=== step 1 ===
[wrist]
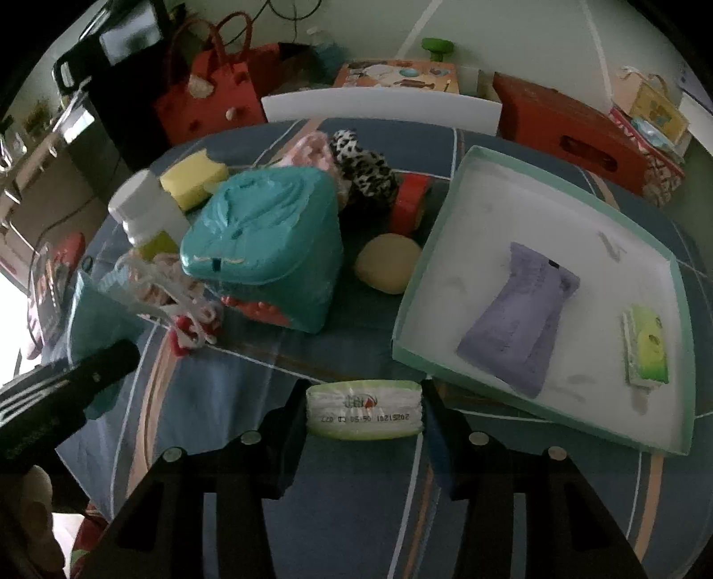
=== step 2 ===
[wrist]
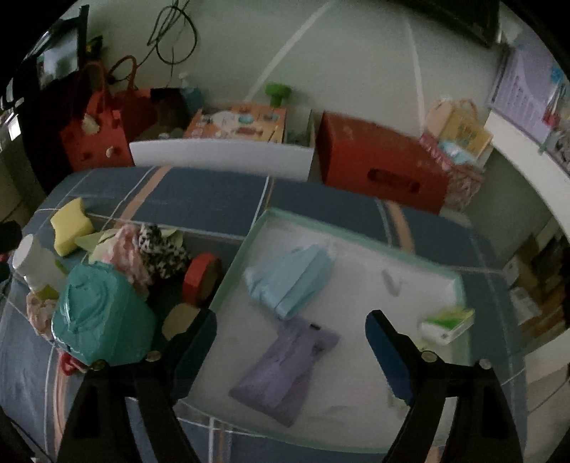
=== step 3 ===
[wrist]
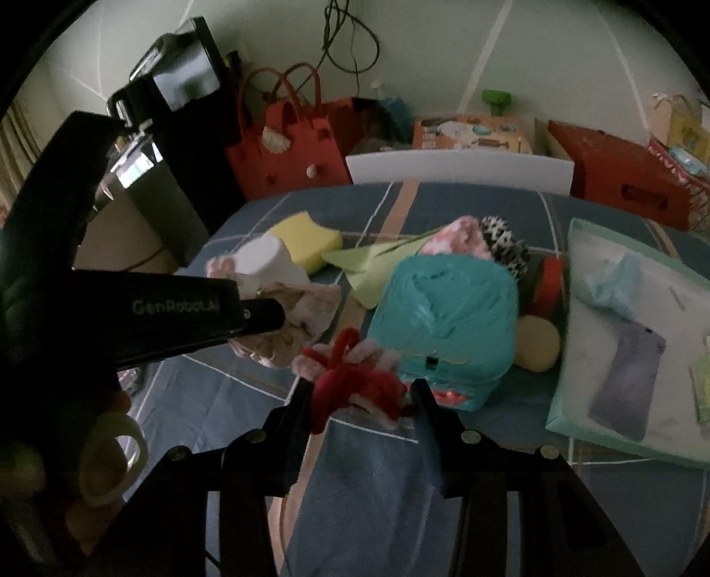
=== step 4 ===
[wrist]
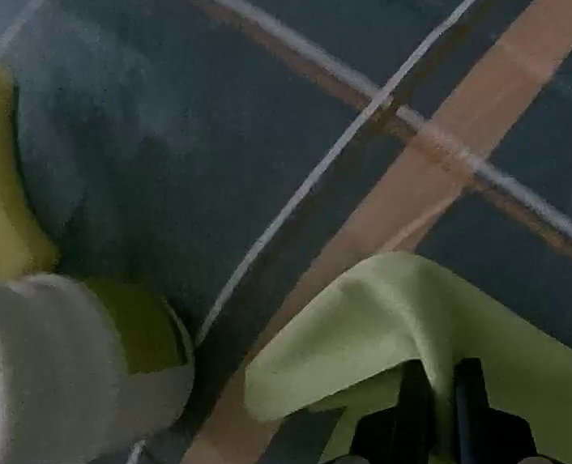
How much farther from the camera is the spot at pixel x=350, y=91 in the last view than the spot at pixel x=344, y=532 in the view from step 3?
6.7 centimeters
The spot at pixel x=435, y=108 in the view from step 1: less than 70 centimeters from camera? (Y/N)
Y
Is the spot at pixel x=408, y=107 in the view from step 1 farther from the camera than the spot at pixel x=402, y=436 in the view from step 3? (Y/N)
Y
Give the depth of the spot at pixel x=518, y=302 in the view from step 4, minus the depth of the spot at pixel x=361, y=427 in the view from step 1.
7.9 centimeters
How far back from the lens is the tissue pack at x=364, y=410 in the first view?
Approximately 9.9 centimeters
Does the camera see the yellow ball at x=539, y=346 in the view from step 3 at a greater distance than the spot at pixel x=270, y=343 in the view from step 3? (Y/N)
Y
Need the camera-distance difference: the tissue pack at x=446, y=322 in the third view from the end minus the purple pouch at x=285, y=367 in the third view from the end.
Approximately 2.9 centimeters
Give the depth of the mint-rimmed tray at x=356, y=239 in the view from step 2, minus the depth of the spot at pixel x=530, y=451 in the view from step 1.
13.2 centimeters
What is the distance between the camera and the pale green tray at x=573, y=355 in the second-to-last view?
Approximately 16.5 centimeters
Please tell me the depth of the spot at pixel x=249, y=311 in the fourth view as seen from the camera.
Approximately 20.4 centimeters
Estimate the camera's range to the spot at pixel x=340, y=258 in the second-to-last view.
Approximately 28.0 centimeters
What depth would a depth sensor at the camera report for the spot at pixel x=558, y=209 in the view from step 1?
Approximately 20.6 centimeters
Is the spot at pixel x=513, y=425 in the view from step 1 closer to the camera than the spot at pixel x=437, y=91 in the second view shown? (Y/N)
Y
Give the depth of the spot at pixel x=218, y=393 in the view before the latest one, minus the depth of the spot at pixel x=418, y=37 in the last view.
3.1 centimeters
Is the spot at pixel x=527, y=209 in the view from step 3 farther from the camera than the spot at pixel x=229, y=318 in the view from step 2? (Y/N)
Y
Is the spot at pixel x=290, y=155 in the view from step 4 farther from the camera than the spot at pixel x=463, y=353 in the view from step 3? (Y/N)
Y
